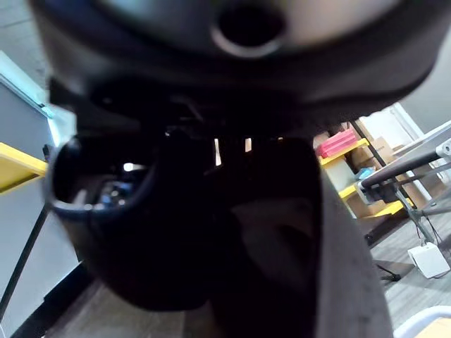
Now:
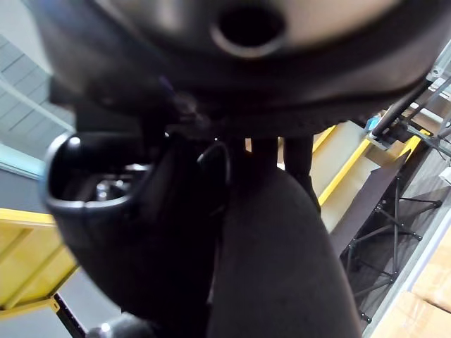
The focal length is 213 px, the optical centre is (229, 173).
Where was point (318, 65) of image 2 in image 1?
on the gripper
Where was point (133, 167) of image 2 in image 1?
moved
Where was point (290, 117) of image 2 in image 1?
on the gripper
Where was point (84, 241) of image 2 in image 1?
on the gripper
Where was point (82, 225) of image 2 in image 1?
on the gripper
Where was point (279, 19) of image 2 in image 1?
on the gripper
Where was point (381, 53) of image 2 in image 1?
on the gripper
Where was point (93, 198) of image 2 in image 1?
on the gripper
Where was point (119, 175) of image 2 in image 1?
on the gripper
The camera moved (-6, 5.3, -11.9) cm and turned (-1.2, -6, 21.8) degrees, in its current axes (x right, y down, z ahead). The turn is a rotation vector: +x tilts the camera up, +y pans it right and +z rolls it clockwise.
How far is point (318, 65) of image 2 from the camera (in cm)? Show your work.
Same point in image 1: it moves with the camera, so can't triangulate
Depth ≈ 4.9 cm
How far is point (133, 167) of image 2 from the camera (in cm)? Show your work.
Same point in image 1: it moved, so can't triangulate
Depth ≈ 5.2 cm
